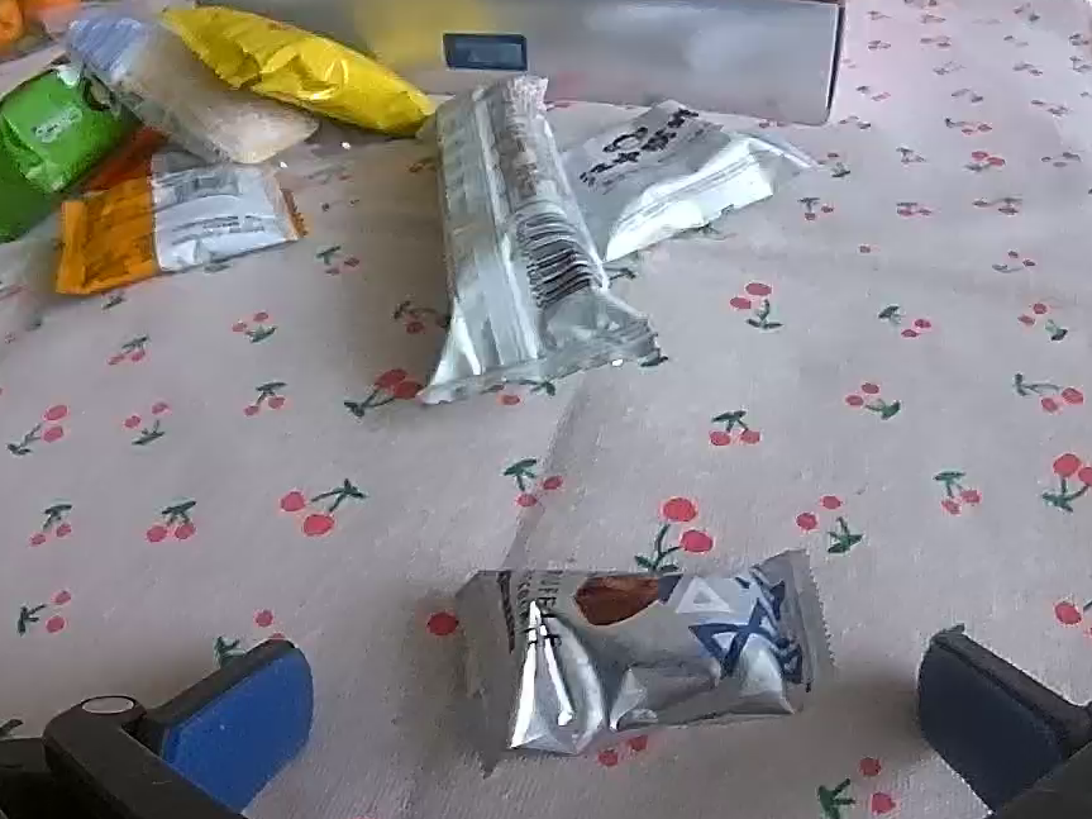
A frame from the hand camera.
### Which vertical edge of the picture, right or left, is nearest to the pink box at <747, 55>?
Right.

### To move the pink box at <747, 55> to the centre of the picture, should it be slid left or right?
Left.

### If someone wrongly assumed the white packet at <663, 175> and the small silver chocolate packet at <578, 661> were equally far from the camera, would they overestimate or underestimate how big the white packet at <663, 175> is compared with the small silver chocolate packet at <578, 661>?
Underestimate.

